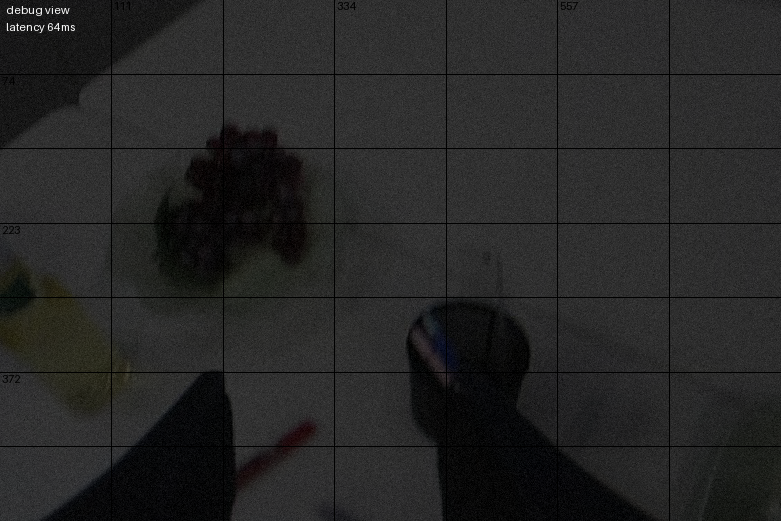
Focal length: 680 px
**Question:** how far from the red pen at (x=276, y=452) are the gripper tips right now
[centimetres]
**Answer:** 42.9

